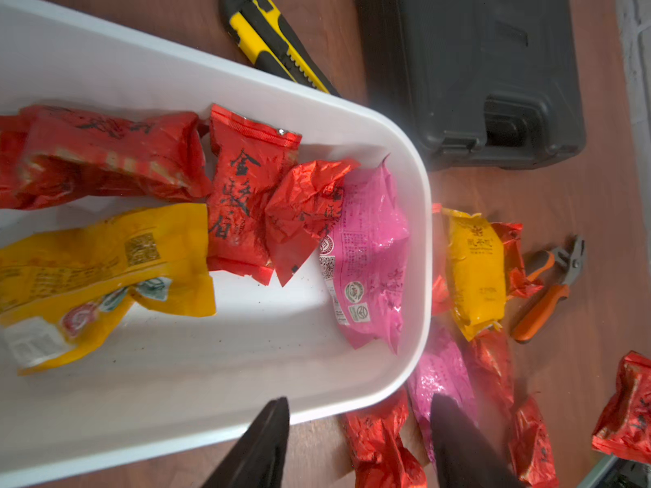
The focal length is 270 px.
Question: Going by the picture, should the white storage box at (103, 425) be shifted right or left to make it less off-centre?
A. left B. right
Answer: B

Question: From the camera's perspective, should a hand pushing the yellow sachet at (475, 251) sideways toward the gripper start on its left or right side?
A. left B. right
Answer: B

